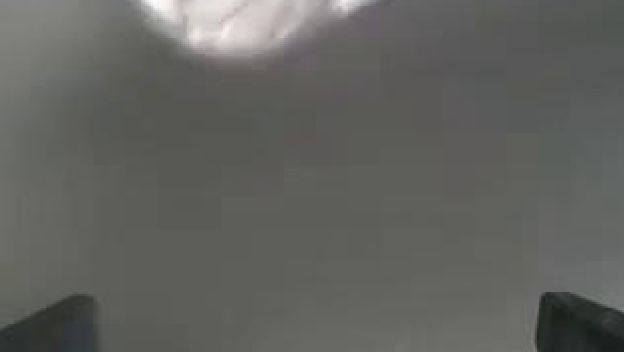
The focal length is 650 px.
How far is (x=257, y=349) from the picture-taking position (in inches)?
12.79

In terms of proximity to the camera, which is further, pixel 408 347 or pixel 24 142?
pixel 408 347

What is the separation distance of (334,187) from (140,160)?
94 millimetres

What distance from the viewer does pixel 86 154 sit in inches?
10.98

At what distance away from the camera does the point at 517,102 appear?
0.333m

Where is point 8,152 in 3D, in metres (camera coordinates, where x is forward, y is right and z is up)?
(0.269, -0.131, 0.010)

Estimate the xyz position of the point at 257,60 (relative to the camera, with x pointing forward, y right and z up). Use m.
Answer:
(0.291, -0.025, 0.051)

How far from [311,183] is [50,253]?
0.126 m

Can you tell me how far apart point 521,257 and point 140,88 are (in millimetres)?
220

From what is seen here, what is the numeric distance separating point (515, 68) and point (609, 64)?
0.053 meters

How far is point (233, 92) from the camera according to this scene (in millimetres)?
291

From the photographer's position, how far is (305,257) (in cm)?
32.0

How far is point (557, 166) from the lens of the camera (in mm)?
349

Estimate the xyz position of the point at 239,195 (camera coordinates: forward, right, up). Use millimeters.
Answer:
(304, -35, -10)

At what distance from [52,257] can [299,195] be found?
0.119 m

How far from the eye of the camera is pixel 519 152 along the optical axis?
0.341 metres

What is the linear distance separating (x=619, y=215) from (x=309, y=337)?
0.605 feet

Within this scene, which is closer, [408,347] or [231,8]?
[231,8]

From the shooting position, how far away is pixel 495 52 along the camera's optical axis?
32.4 cm

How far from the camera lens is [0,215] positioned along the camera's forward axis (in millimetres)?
274

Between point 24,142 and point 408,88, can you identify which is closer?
point 24,142
